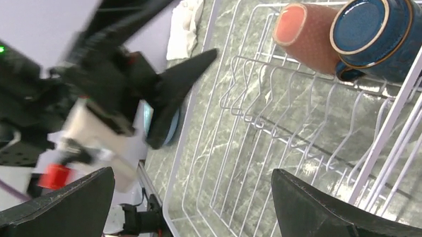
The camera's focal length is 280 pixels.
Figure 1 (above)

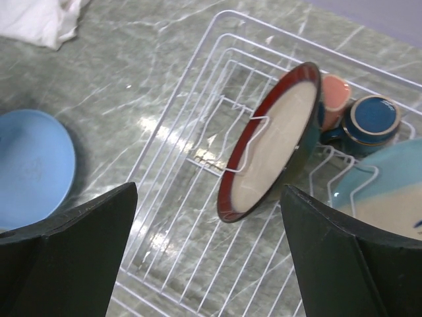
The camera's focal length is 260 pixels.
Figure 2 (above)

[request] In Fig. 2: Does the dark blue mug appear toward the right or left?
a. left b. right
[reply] b.
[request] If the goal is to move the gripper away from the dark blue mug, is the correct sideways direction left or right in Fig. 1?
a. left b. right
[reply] a.
